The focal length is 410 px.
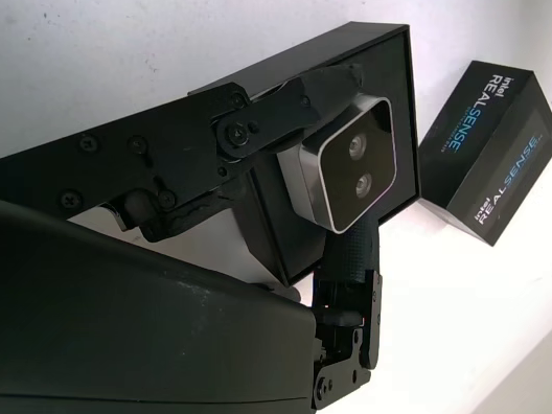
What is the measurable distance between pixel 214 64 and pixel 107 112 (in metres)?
0.046

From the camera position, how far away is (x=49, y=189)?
70 millimetres

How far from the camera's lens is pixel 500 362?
1.925 ft

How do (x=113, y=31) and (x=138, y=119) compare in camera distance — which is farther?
(x=113, y=31)

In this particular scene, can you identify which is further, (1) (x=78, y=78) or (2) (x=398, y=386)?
(2) (x=398, y=386)

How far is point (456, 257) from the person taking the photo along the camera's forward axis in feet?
1.183

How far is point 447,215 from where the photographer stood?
26.1 cm

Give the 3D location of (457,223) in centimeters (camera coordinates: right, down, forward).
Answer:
(12.1, 1.1, 27.1)

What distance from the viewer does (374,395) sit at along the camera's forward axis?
394 millimetres

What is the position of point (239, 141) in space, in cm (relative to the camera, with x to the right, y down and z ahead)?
(-0.8, -1.5, 9.3)

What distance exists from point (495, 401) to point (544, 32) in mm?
623

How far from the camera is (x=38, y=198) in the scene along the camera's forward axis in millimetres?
69

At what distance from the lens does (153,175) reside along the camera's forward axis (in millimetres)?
82

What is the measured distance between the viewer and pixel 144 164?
0.081 m

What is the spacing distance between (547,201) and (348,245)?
14.82 inches

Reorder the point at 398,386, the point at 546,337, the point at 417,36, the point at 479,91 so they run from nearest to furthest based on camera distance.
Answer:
1. the point at 417,36
2. the point at 479,91
3. the point at 398,386
4. the point at 546,337

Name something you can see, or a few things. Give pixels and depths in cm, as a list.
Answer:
- box [380,58]: 16.0 cm

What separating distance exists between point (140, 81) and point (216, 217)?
0.073 metres
